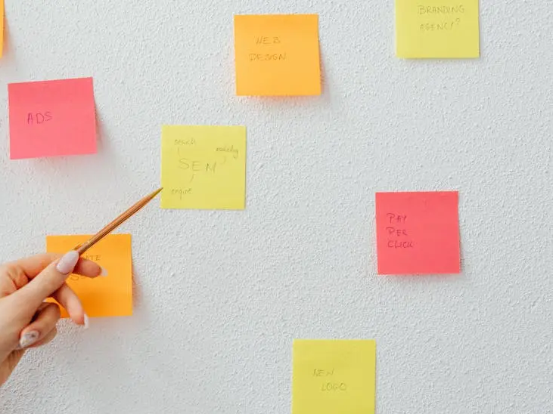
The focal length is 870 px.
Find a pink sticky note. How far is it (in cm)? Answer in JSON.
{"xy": [52, 118], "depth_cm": 78.2}
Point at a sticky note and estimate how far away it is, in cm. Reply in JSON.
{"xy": [277, 55], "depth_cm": 78.2}
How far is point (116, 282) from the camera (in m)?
0.789
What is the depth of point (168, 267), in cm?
79.4
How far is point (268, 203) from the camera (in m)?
0.794
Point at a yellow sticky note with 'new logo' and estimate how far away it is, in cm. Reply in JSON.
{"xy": [333, 381], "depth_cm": 79.9}
